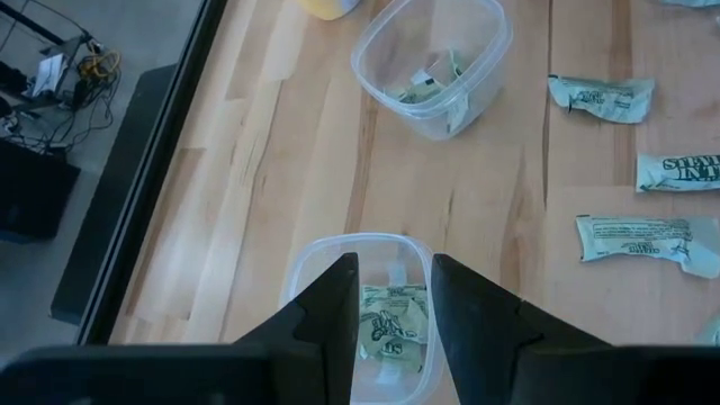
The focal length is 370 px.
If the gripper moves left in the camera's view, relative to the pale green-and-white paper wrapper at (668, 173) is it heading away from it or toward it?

Away from it

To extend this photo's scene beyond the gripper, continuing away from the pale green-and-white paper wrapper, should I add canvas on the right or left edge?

Left

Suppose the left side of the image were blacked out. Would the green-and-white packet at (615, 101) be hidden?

No

